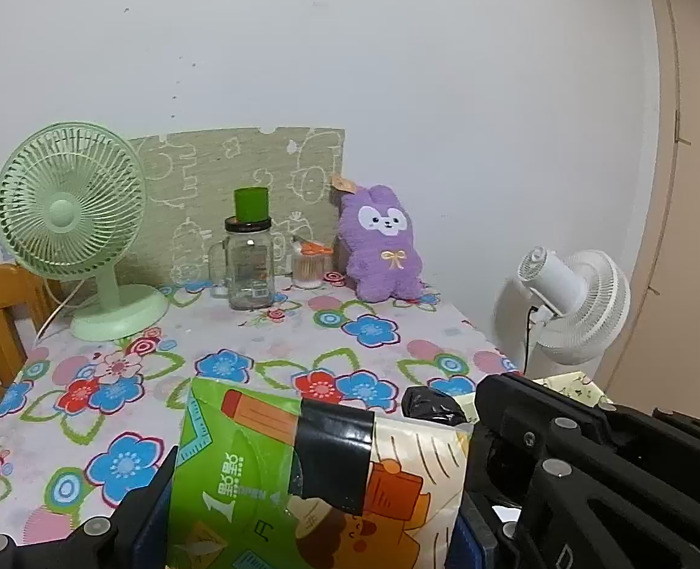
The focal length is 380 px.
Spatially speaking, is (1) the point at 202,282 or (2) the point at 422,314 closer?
(2) the point at 422,314

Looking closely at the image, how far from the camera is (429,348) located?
0.511m

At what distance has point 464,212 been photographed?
80.1 centimetres

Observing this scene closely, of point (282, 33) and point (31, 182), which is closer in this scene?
point (31, 182)

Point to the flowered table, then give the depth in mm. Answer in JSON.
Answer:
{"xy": [238, 356], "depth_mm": 457}

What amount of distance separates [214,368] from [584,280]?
0.792 m

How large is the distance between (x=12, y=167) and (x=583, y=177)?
1194mm

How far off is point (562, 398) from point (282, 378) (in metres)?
0.358

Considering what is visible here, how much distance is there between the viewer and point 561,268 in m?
0.730

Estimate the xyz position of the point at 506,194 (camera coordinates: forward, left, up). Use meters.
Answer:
(0.815, -0.367, 0.221)

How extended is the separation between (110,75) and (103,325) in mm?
432

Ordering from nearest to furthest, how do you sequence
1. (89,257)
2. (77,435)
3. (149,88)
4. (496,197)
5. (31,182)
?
(77,435) < (31,182) < (89,257) < (149,88) < (496,197)

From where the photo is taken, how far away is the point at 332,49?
1.922ft

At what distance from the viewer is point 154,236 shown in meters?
0.614

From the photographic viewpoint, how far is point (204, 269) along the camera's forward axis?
0.669m

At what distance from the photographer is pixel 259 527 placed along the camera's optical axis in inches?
2.71

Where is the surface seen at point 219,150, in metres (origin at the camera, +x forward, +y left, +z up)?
(0.600, 0.217, 0.241)

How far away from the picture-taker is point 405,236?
653 millimetres
